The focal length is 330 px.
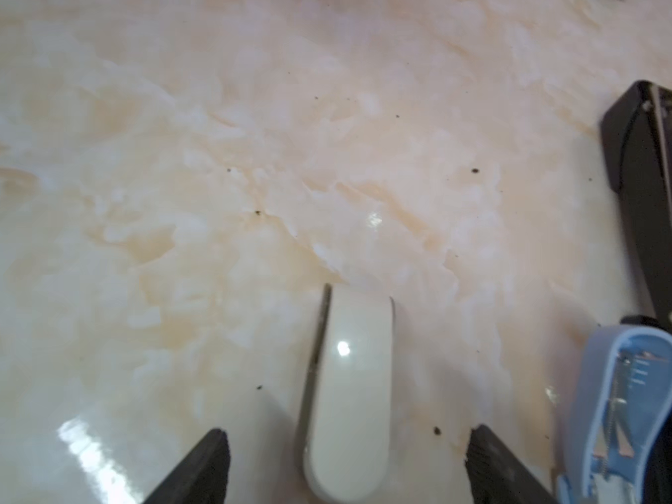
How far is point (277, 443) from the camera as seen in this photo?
0.400ft

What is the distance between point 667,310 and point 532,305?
56 mm

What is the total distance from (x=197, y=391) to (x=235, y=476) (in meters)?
0.031

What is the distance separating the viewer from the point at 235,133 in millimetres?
173

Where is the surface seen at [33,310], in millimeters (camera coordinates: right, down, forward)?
(-114, 21, 129)

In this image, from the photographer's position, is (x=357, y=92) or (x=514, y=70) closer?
(x=357, y=92)

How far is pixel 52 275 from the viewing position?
0.135 meters

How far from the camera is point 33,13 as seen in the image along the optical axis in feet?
0.609

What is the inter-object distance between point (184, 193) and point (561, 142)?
219 mm

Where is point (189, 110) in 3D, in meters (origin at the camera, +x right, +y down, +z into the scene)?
(-0.075, -0.068, 0.175)

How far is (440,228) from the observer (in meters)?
0.167

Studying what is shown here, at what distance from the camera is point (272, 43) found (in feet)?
0.663

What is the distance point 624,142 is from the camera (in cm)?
19.1

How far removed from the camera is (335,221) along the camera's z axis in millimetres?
160

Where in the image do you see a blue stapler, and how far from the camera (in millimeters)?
(623,395), 120 millimeters

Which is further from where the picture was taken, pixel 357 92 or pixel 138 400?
pixel 357 92

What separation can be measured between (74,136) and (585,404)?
23.9cm

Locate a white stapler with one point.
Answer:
(351, 369)

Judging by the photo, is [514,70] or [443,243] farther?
[514,70]
